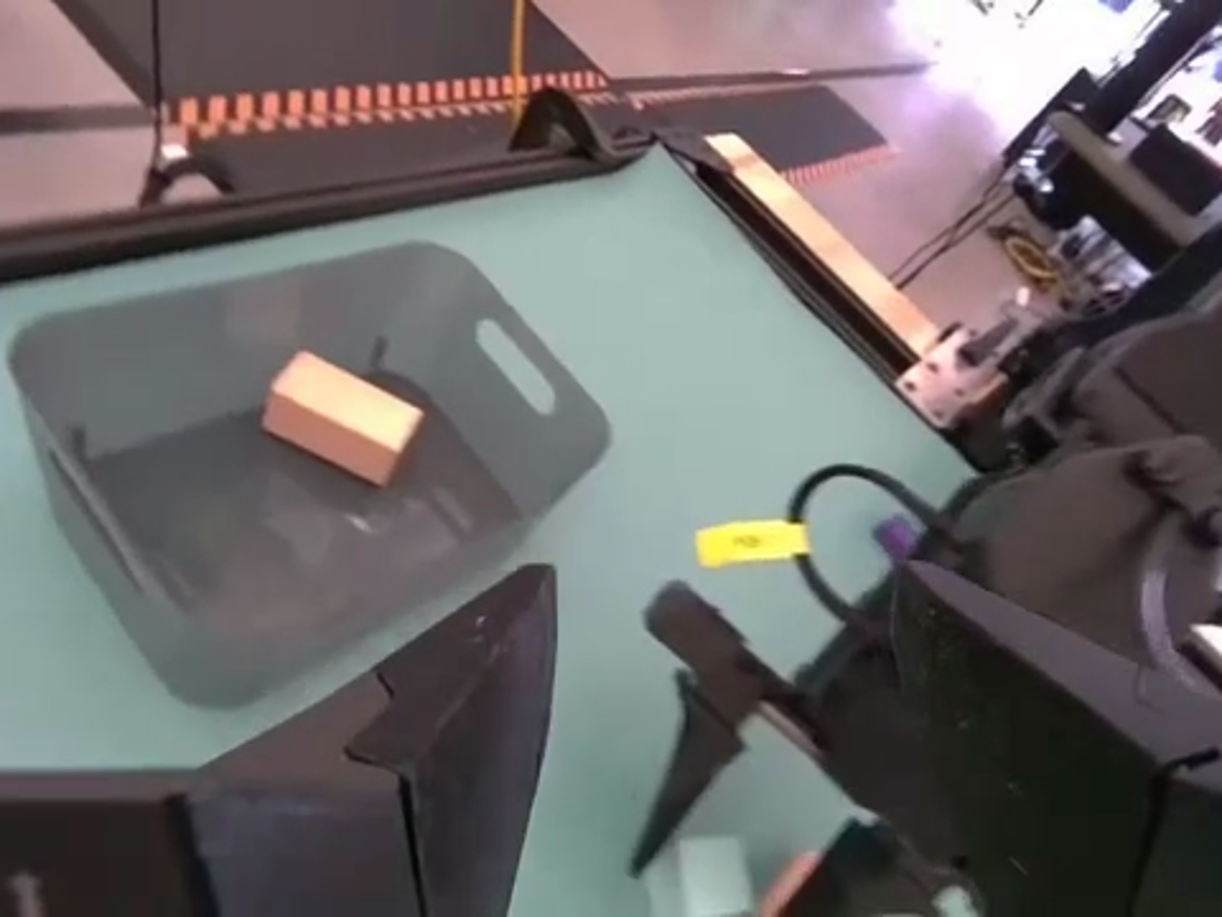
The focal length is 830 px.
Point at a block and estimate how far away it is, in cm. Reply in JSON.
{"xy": [337, 416], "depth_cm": 37.0}
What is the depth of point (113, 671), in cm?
30.1
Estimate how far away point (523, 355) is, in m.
0.403
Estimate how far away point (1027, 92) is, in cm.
451.3
